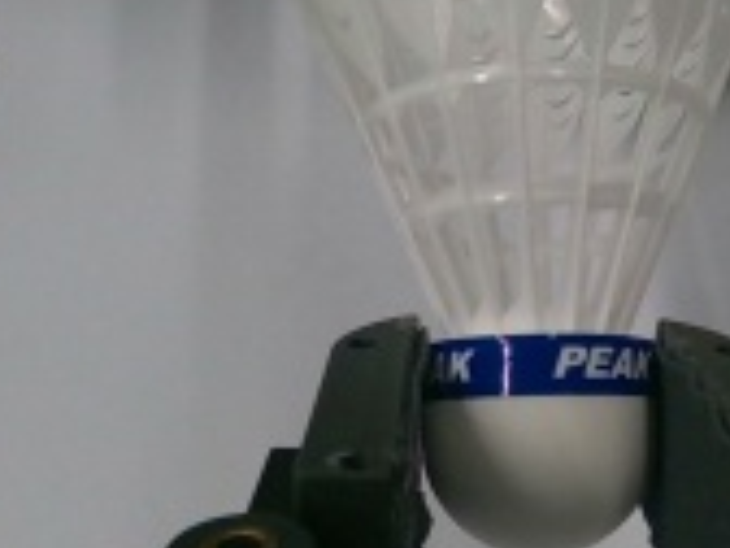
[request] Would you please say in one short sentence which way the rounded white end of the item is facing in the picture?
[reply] The rounded white end is facing downwards.
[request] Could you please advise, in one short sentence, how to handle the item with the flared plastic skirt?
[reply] Hold it gently by its firm rounded base so the thin plastic skirt isn't bent or crushed.
[request] The point at <488, 350> is how far from the camera? I need it in centimeters.
[reply] 9.2 centimeters
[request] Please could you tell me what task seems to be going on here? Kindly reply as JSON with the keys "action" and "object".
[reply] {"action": "gripping", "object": "shuttlecock"}
[request] For my depth test, please say which of the point at <514, 150> and the point at <49, 437> is the farther object.
[reply] The point at <49, 437>
[request] What's the distance from my viewpoint to the point at <480, 515>? I need it in centimeters.
[reply] 9.3 centimeters
[request] In this image, which is closer: the shuttlecock at <536, 132> or the point at <297, 271>?
[reply] The shuttlecock at <536, 132>
